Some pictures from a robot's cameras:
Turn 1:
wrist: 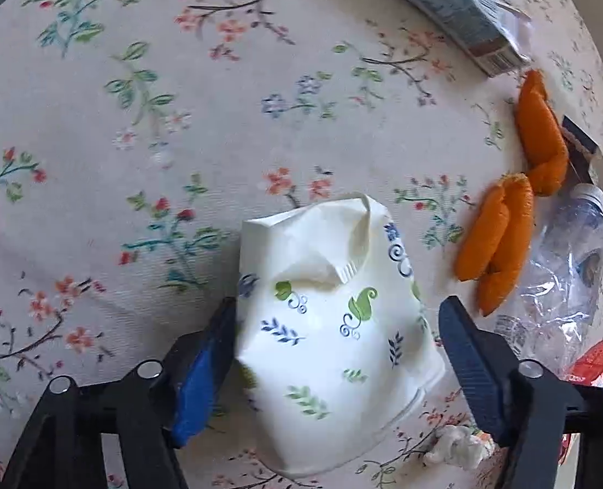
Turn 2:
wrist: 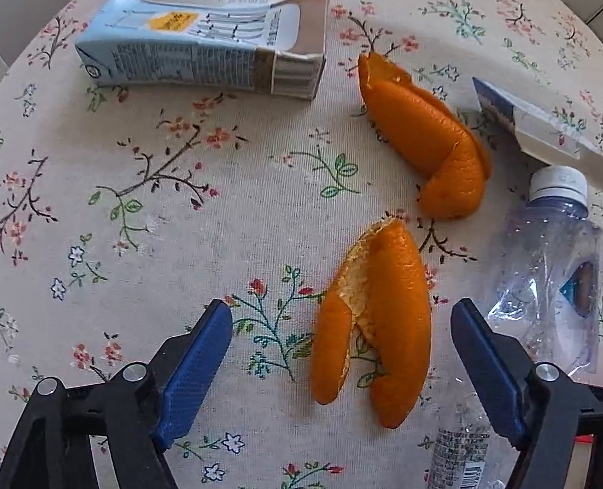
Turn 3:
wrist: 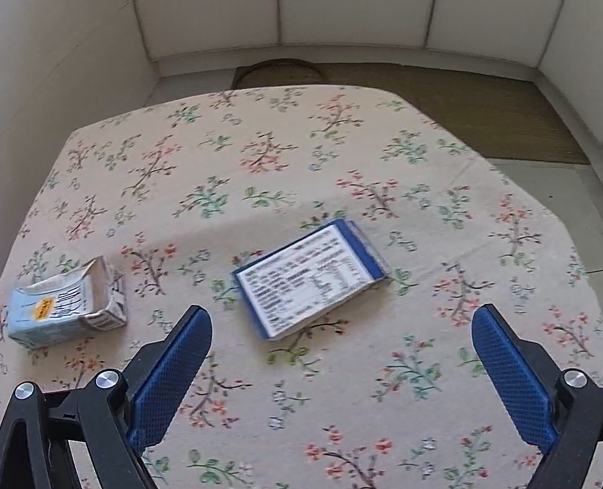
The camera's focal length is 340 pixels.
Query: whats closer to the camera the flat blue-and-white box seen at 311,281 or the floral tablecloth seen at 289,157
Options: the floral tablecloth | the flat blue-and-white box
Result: the flat blue-and-white box
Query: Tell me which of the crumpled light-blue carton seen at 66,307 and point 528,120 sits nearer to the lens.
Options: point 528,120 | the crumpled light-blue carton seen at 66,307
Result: the crumpled light-blue carton seen at 66,307
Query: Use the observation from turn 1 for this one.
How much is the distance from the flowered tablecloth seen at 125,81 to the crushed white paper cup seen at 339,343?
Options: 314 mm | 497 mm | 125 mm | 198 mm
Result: 125 mm
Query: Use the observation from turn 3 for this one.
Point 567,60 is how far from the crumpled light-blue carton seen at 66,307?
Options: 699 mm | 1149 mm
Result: 1149 mm
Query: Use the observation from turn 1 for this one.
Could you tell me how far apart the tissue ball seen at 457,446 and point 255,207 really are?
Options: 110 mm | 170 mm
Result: 170 mm
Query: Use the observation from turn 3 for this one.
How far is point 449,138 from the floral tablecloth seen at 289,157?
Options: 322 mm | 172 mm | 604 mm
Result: 172 mm
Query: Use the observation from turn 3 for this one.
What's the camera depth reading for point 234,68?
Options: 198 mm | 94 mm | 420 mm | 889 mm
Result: 889 mm
